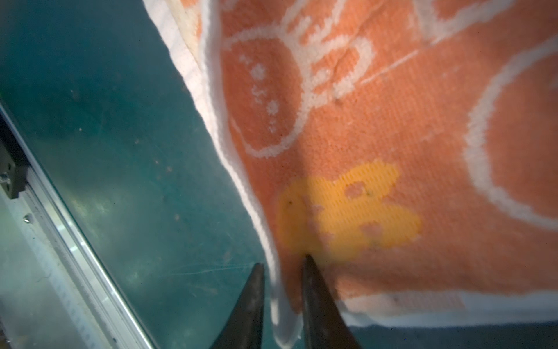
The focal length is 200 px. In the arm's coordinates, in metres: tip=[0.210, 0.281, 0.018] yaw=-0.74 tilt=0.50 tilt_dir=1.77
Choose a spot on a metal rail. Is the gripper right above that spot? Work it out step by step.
Metal rail: at (75, 241)
Where the gripper would land: (278, 274)
Offset right in the image ≈ -0.235 m
Offset up in the image ≈ -0.047 m, after correcting for the viewing angle (in raw pixels, the point is above the landing spot)
Image right, in the arm's axes = (cos(yaw), sin(yaw)) = (cos(-0.74), sin(-0.74)) = (0.738, -0.674)
Image up, in the arm's axes = (-sin(yaw), cos(yaw)) = (0.674, 0.738)
Move = offset right × image right + offset up × image up = -0.235 × (0.738, -0.674) + (-0.047) × (0.674, 0.738) = (-0.205, 0.124) m
Target = tip + move = (0.210, 0.281) + (-0.205, 0.124) = (0.005, 0.405) m
Length of the move = √((-0.205)² + 0.124²) = 0.240 m
Lined up (within 0.02 m)? 0.240 ≥ 0.02, so no
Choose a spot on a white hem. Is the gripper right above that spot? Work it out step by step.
White hem: at (280, 302)
Where the gripper would land: (278, 274)
Offset right in the image ≈ 0.005 m
Offset up in the image ≈ -0.007 m
Image right, in the arm's axes = (cos(yaw), sin(yaw)) = (cos(-0.74), sin(-0.74)) = (0.738, -0.674)
Image up, in the arm's axes = (-sin(yaw), cos(yaw)) = (0.674, 0.738)
Move = offset right × image right + offset up × image up = 0.005 × (0.738, -0.674) + (-0.007) × (0.674, 0.738) = (-0.001, -0.009) m
Target = tip + move = (0.210, 0.281) + (-0.001, -0.009) = (0.209, 0.272) m
Length of the move = √((-0.001)² + (-0.009)²) = 0.009 m
Lined up (within 0.02 m)? 0.009 < 0.02, so yes
